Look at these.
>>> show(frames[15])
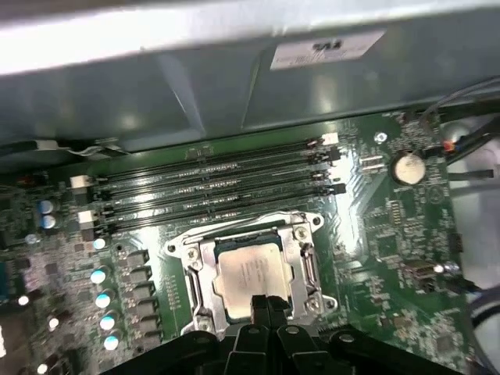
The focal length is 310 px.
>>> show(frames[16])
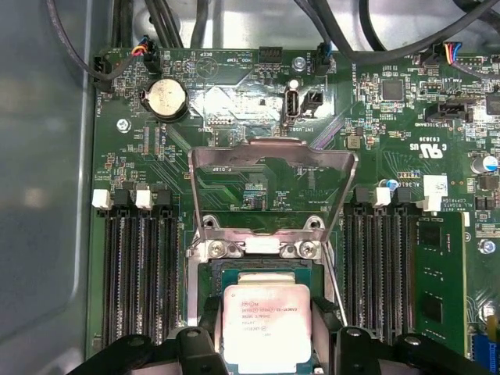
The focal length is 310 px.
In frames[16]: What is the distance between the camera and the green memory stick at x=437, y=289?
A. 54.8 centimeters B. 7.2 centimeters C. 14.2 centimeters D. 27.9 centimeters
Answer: C
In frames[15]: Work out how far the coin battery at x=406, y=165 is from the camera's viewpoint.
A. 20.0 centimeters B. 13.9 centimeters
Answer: A
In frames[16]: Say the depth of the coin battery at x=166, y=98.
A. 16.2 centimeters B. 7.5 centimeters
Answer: A
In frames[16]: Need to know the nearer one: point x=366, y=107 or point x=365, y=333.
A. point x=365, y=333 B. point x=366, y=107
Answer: A
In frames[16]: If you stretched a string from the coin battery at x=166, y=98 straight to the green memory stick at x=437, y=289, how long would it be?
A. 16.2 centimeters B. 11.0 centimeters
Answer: A
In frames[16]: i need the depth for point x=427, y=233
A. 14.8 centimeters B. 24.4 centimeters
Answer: A
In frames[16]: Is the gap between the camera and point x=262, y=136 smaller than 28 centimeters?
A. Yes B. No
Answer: A
